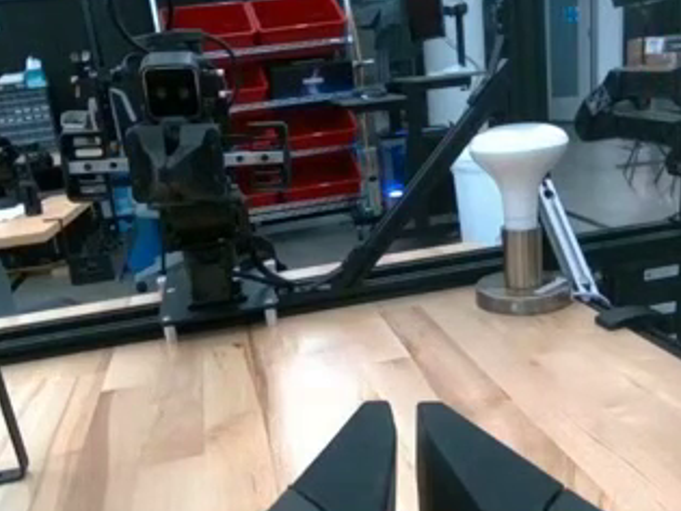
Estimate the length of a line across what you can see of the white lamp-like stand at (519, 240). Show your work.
Physical span ~ 18.4 cm
Endpoints: (518, 124), (521, 314)
Apparent span = sqrt((521 - 518)**2 + (314 - 124)**2) = 190 px
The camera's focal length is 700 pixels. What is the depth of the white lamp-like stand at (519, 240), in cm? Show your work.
Depth = focal length * physical span / apparent span = 700 * 18.4 / 190 = 67.8 cm
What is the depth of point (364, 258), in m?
0.80
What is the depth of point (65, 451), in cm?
53.4
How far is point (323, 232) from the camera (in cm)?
405.7
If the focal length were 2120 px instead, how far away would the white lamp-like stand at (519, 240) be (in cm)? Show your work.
Depth = focal length * physical span / apparent span = 2120 * 18.4 / 190 = 205.3 cm
